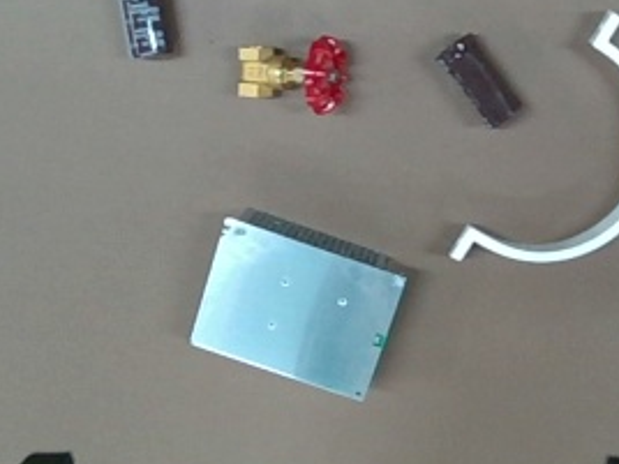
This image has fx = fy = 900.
By my estimate, the silver box @ <299, 305> is 24.4 in from the camera.
By my estimate, the white curved bracket @ <576, 248> is 24.3 in from the camera.
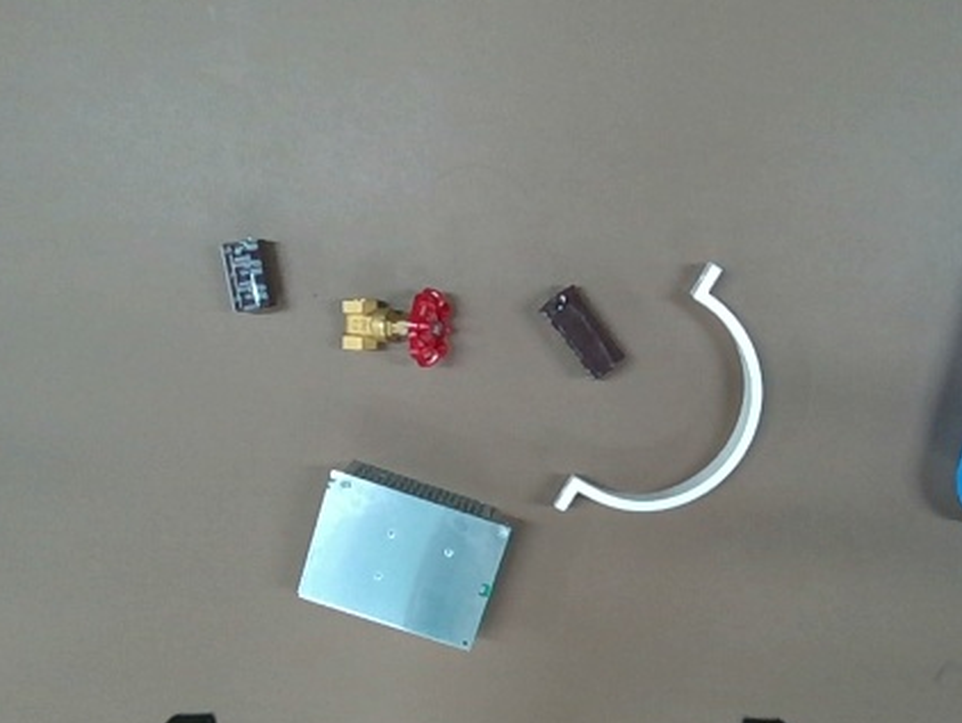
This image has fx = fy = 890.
By my estimate, the silver box @ <406, 553> is 24.3 in from the camera.
By my estimate, the white curved bracket @ <751, 404> is 23.8 in from the camera.
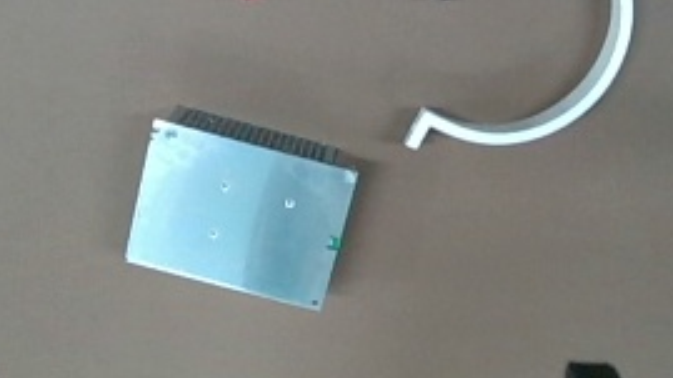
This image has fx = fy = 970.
By my estimate, the silver box @ <243, 206> is 23.9 in from the camera.
By my estimate, the white curved bracket @ <561, 113> is 23.7 in from the camera.
